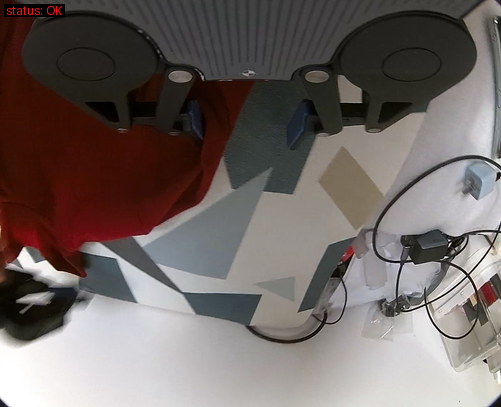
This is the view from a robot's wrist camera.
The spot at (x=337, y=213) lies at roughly 220 millimeters from the camera.
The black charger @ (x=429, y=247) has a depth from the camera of 225 millimeters.
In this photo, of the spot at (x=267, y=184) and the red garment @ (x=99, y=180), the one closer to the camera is the red garment @ (x=99, y=180).
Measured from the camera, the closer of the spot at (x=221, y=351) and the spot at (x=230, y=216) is the spot at (x=230, y=216).
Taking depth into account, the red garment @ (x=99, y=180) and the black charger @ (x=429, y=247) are 360 millimeters apart.
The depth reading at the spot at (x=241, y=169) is 188 millimeters.
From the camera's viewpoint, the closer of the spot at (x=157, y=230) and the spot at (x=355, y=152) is the spot at (x=355, y=152).
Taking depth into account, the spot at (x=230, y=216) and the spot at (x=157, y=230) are 76 millimeters apart.
